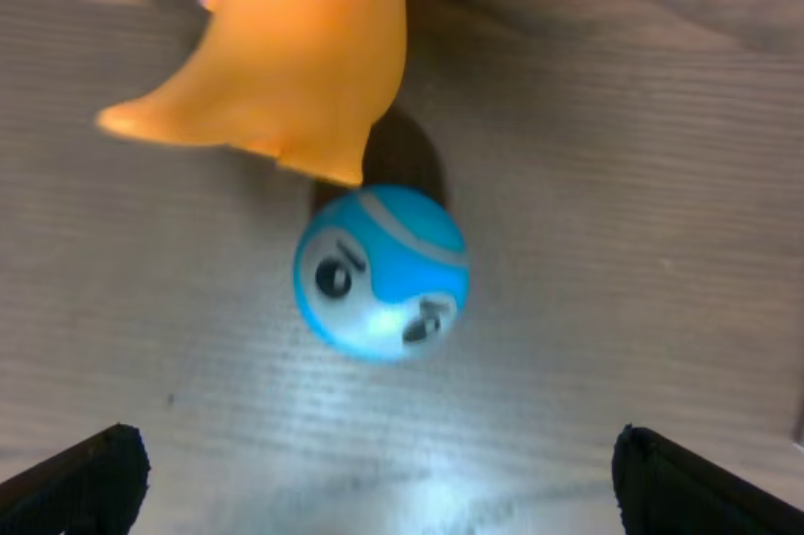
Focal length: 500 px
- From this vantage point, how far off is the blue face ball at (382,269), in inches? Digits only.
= 5.6
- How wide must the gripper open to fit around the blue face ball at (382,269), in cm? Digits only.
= 5.3
